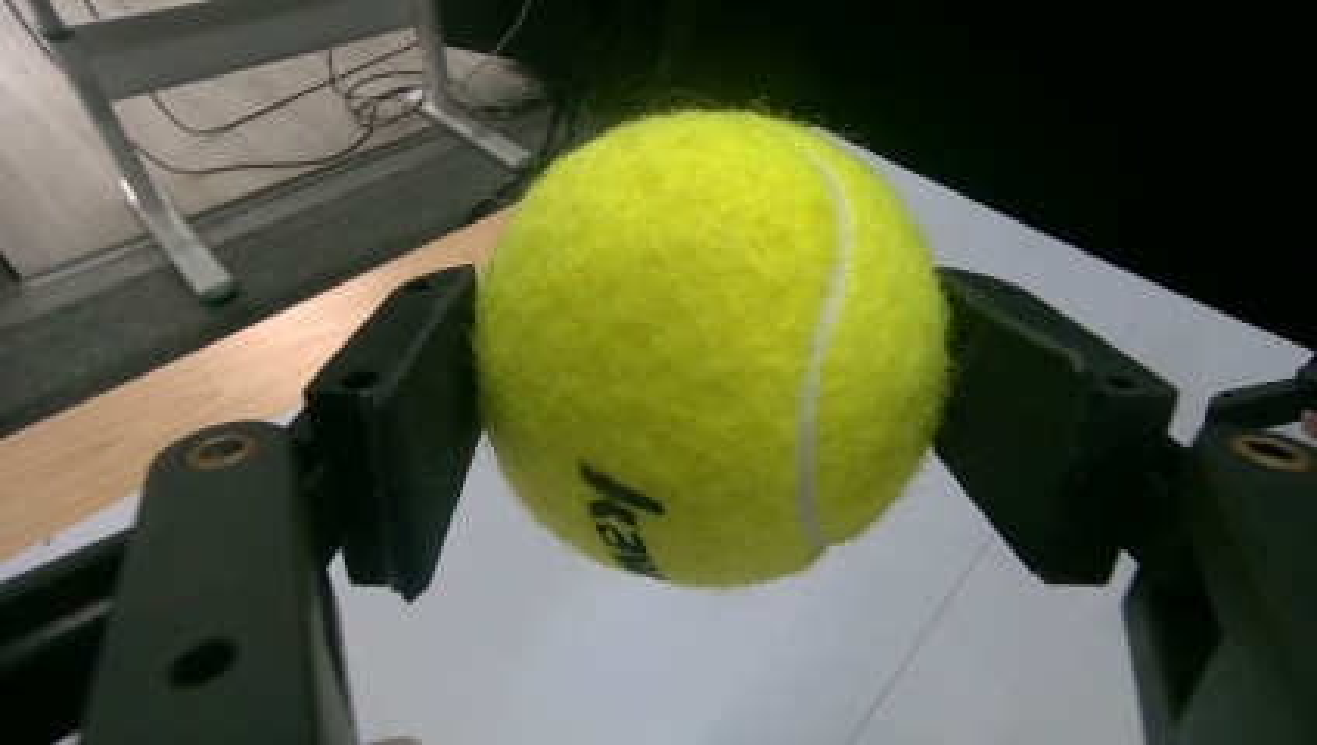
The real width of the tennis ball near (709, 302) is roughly 2.6 inches.
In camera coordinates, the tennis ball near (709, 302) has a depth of 3.1 inches.
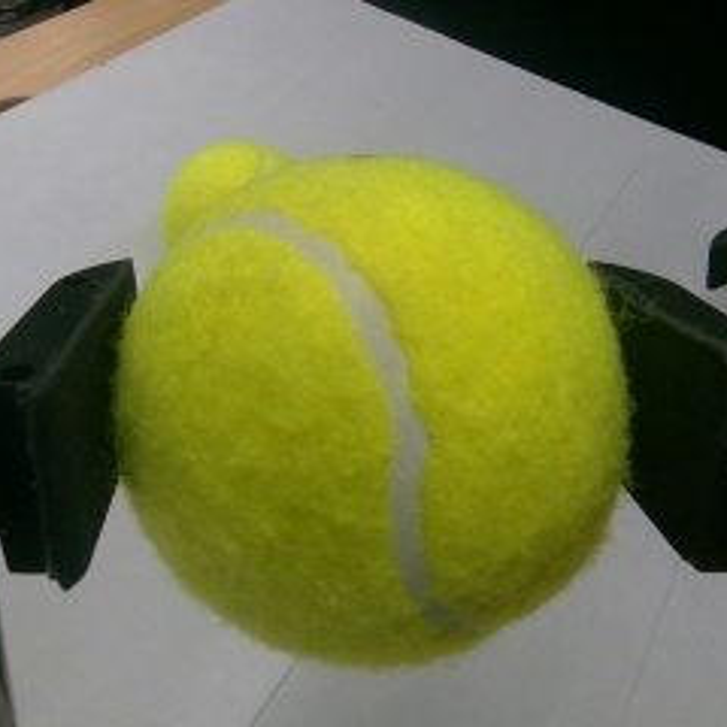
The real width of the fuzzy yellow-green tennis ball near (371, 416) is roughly 2.5 inches.
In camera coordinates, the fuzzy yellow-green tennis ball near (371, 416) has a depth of 2.7 inches.
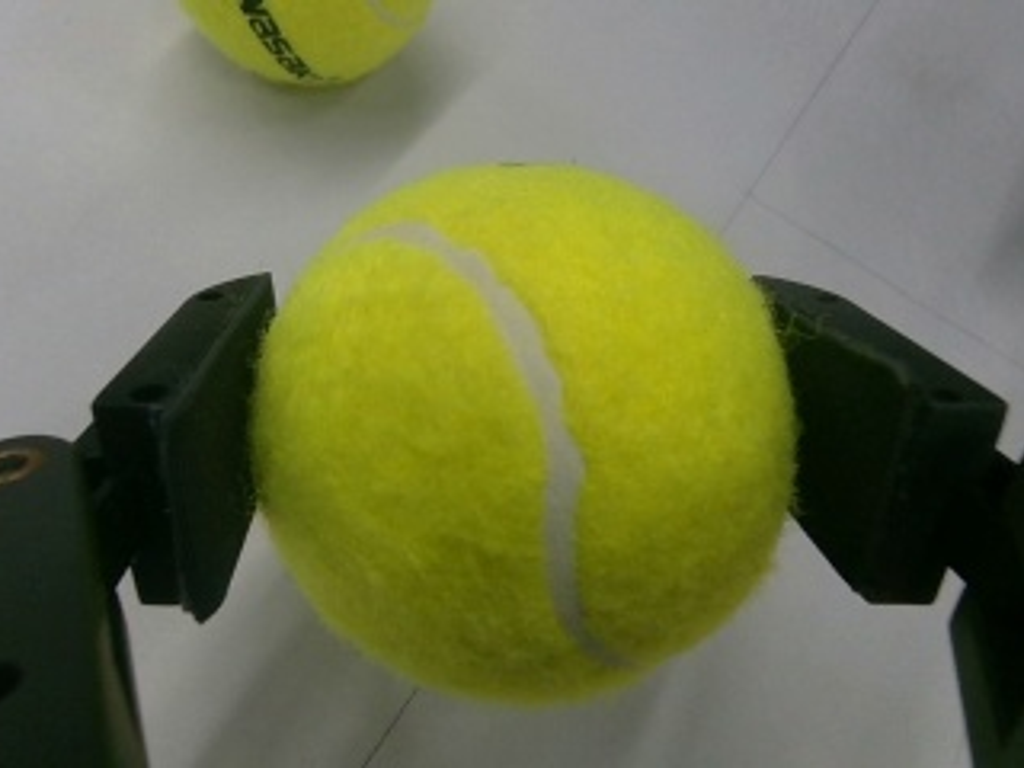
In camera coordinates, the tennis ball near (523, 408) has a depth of 2.7 inches.
